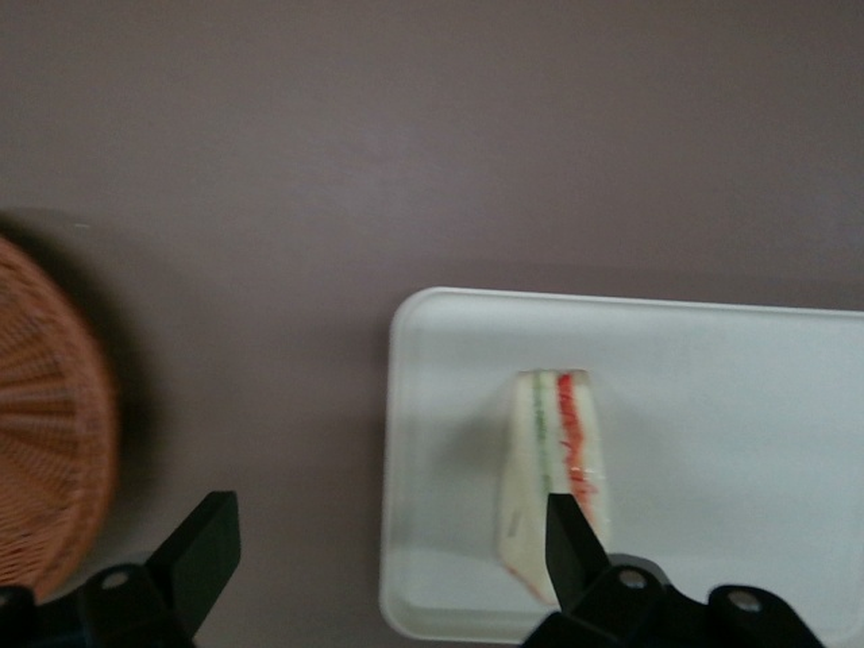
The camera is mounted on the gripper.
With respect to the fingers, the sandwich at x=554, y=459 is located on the right.
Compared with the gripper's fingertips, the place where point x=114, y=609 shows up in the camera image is lower.
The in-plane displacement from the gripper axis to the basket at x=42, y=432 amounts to 10.3 in to the left and 2.0 in down.
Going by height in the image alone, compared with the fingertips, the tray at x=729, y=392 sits higher.
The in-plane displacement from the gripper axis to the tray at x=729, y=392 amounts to 8.8 in to the right and 1.0 in down.
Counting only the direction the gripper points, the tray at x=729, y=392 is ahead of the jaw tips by 8.1 in.
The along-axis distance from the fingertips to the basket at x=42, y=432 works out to 7.7 in.
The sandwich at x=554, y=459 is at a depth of 12.9 in.
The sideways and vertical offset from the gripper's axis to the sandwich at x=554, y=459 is 3.4 in to the right and 2.2 in down.
